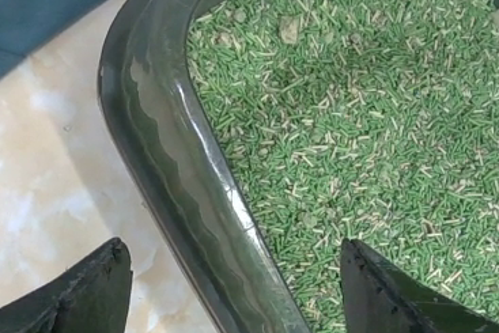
Quick one: left or right to back the gripper off from the green litter at column 378, row 110?
left
Would the fingertips overshoot the level of the green litter at column 378, row 110 were the gripper moved 9 cm forward along its axis? Write 1 for yes and 0 for no.
0
